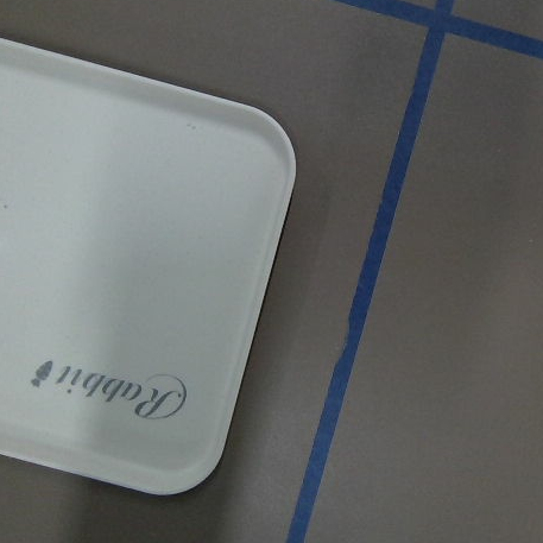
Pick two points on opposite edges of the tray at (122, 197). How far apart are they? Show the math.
Physical size ~ 22.9 cm
Edge pixels: (31, 461), (134, 75)
Apparent size = sqrt((134 - 31)**2 + (461 - 75)**2) = 400 px
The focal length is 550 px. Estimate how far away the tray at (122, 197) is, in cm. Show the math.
Depth = focal length * physical size / apparent size = 550 * 22.9 / 400 = 31.5 cm
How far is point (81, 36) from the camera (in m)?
0.313
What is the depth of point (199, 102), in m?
0.311
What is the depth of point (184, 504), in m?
0.322
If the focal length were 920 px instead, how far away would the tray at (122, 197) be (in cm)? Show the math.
Depth = focal length * physical size / apparent size = 920 * 22.9 / 400 = 52.7 cm
